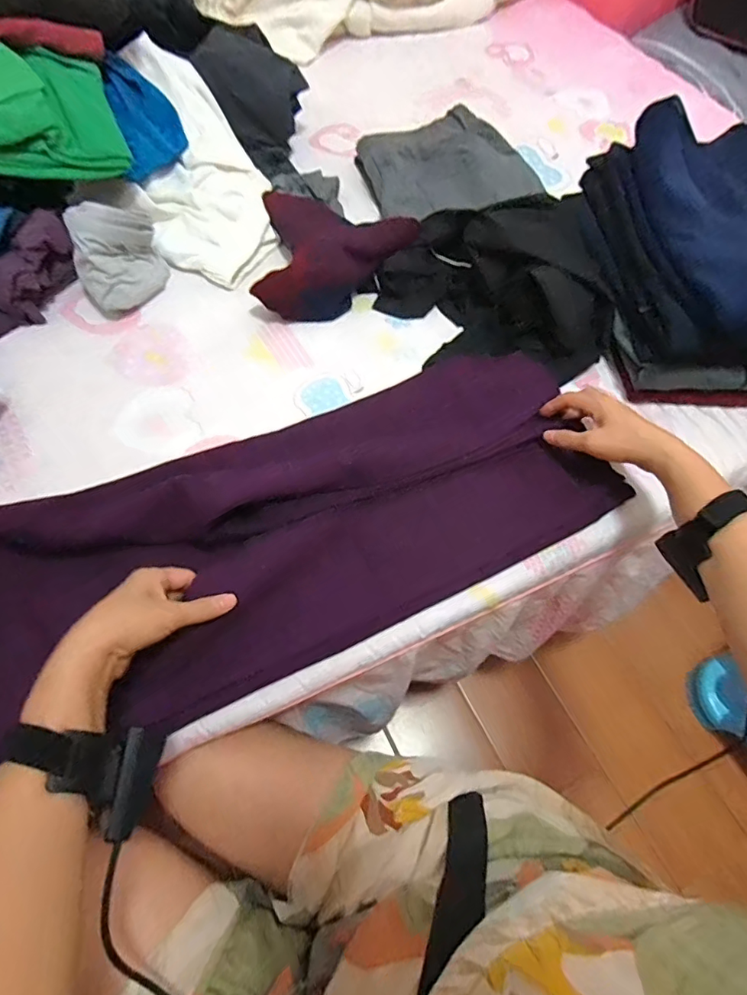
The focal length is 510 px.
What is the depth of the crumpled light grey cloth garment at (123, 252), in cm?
63.0
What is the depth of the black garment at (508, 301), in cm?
64.0
